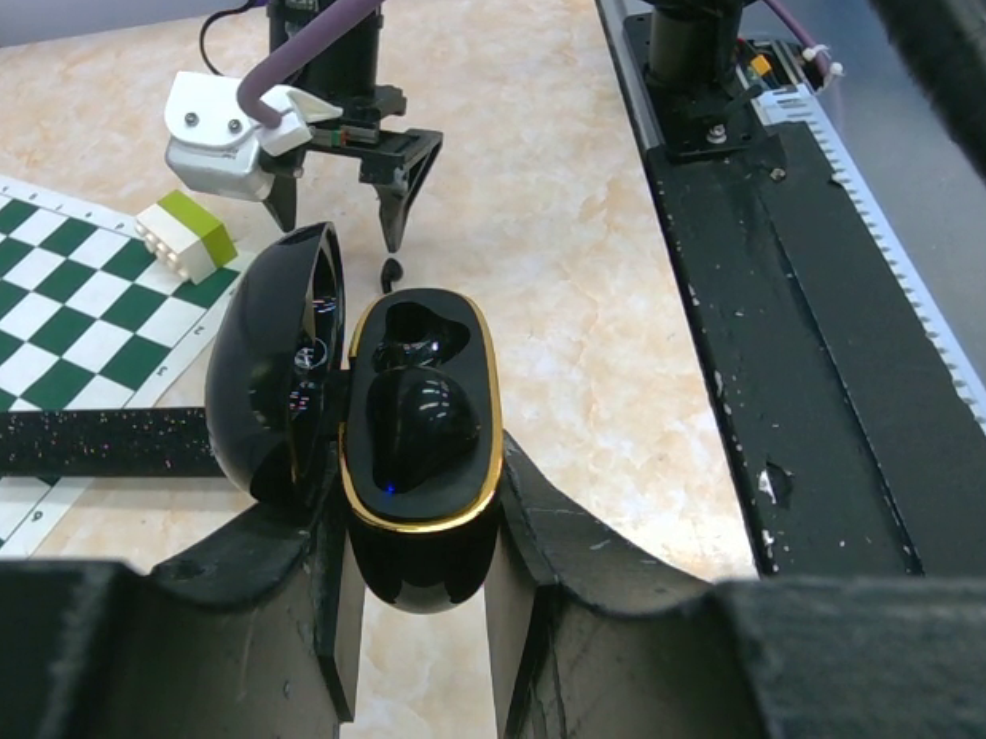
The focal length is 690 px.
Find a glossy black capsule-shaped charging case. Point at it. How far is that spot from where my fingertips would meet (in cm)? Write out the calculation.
Where the fingertips would meet: at (422, 446), depth ≈ 14.9 cm
Glossy black capsule-shaped charging case: at (403, 408), depth ≈ 9.1 cm
Ahead = object depth - fingertip depth = 9.1 - 14.9 = -5.8 cm
Right of the fingertips ≈ -0.2 cm
Down from the fingertips ≈ -1.3 cm
Total distance = sqrt(ahead^2 + right^2 + down^2) = sqrt((-5.8)^2 + (-0.2)^2 + (-1.3)^2) = 5.9 cm
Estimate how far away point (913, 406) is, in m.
0.348
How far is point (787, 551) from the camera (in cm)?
32.0
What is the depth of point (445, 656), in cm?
31.6
